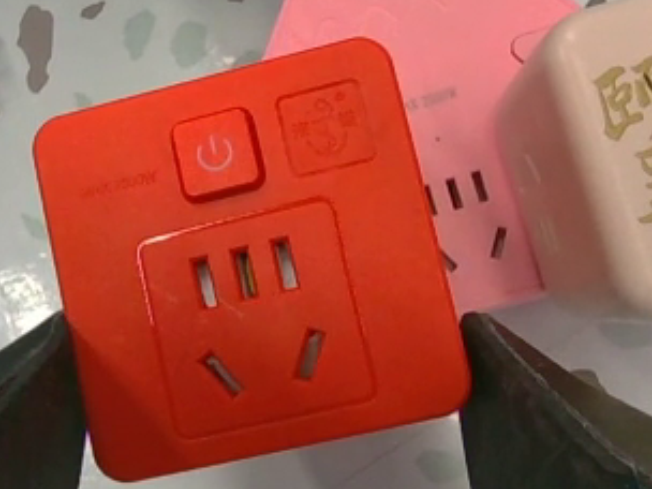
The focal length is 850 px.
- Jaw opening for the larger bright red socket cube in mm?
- 57 millimeters
